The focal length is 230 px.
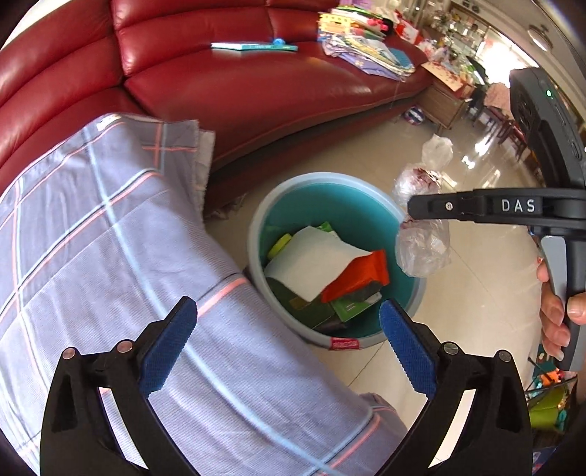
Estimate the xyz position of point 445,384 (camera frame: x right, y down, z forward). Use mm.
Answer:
(47, 44, 47)

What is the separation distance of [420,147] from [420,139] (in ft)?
0.416

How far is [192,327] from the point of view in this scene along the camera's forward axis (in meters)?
0.098

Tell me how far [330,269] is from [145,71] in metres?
0.873

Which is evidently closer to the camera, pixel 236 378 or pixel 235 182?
pixel 236 378

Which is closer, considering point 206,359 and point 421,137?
point 206,359

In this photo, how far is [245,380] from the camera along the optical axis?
0.133 m

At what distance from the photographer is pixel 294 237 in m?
0.376

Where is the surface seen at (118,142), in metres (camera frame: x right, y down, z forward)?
(-0.233, -0.129, 0.219)

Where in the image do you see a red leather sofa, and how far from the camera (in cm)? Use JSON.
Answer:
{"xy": [256, 90], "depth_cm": 46.7}

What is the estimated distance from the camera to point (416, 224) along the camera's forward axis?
0.152m

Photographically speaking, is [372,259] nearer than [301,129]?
Yes

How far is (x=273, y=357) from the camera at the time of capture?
145 mm

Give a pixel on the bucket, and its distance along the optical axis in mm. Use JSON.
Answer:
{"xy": [256, 227], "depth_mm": 255}

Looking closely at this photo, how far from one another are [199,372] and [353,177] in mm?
306

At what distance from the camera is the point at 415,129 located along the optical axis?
1420 millimetres

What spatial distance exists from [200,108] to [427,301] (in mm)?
938

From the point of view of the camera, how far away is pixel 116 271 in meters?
0.150

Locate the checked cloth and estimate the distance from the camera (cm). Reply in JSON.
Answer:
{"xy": [108, 238], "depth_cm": 16.1}

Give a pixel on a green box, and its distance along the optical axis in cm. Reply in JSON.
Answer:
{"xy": [352, 308], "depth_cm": 31.7}

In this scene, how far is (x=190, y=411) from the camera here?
0.113 m
